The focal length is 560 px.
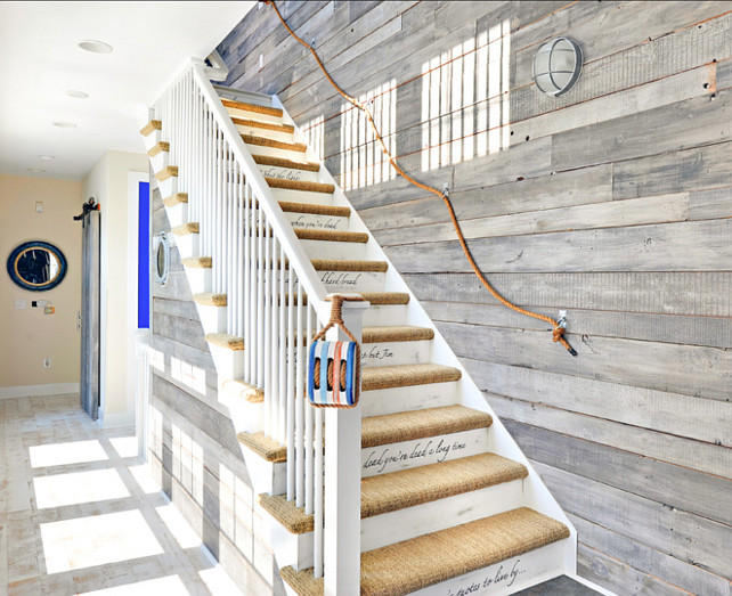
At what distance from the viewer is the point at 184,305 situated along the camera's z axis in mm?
3318

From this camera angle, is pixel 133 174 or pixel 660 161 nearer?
pixel 660 161

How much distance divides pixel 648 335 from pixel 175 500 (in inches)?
112

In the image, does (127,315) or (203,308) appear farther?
(127,315)

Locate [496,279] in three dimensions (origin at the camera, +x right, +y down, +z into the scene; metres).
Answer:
(0.60, -0.08, 2.59)

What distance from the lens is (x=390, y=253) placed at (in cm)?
331

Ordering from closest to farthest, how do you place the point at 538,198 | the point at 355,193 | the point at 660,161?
the point at 660,161 → the point at 538,198 → the point at 355,193

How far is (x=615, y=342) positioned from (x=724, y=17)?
111cm

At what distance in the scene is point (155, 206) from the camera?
3.97 meters

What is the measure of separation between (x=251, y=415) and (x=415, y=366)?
37.2 inches

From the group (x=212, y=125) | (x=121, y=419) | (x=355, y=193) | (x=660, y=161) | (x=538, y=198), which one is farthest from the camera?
(x=121, y=419)

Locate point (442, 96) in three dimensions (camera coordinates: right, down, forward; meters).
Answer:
(0.40, -1.05, 2.91)

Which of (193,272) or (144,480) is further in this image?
(144,480)

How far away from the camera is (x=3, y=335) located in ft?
21.4

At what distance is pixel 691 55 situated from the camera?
1.83m

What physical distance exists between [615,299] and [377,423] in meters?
1.11

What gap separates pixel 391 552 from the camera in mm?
2080

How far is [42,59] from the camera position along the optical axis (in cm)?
307

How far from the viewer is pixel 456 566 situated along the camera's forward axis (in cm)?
200

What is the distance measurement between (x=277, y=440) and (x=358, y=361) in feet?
2.40

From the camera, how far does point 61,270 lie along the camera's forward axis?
22.3 feet

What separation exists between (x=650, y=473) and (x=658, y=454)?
0.27 feet

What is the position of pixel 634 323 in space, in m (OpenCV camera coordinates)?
(0.97, 0.09, 2.03)
